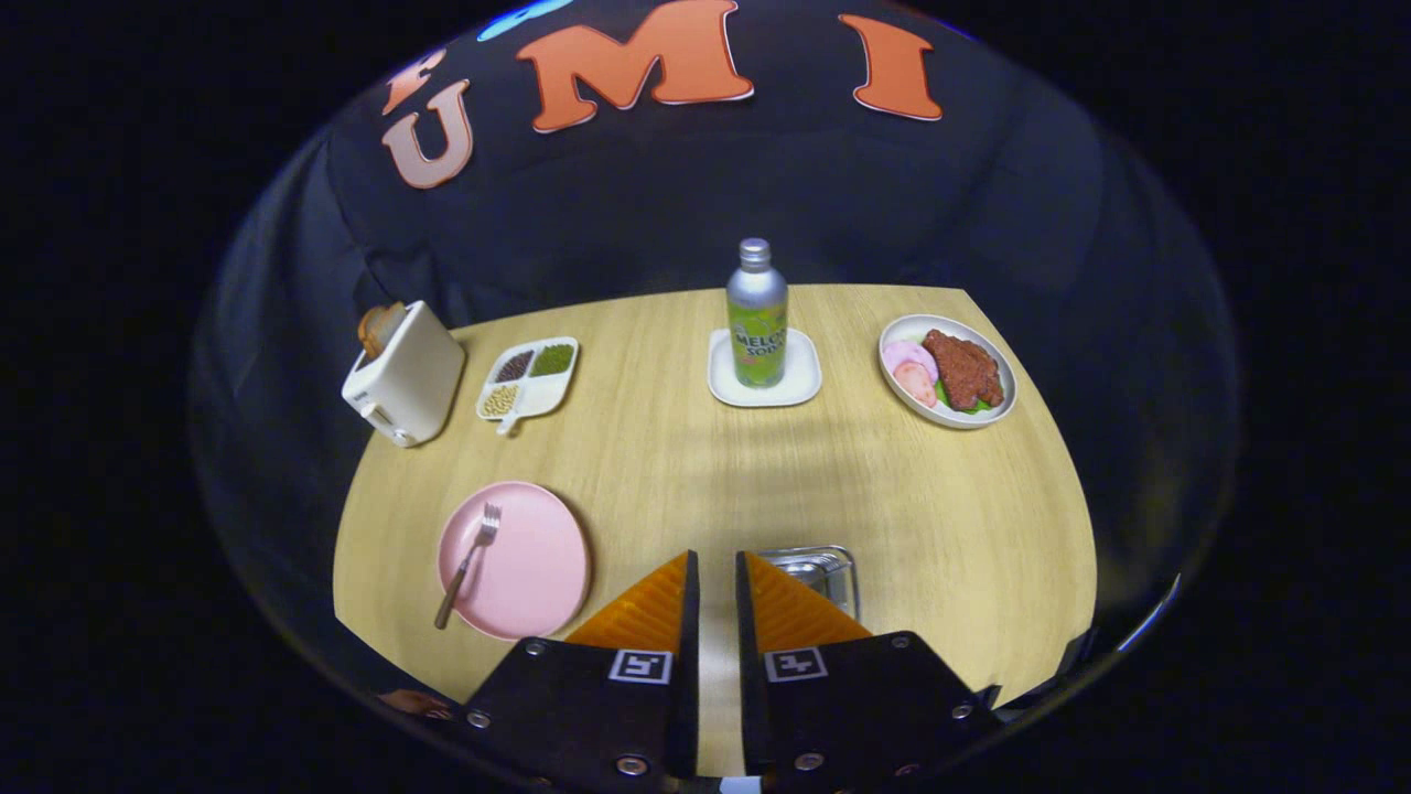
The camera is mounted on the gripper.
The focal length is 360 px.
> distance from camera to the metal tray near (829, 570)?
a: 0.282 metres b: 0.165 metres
a
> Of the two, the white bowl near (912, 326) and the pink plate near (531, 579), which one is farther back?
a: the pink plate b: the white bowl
b
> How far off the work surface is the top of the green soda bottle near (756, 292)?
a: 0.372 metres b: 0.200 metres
b
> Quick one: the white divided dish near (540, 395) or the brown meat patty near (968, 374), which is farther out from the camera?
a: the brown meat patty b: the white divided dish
b
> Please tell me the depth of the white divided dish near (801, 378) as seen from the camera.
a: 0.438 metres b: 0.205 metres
a
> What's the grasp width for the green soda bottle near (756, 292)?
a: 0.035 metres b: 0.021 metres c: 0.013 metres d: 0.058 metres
d
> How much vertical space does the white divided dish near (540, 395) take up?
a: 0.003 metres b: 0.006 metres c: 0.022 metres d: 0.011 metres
c
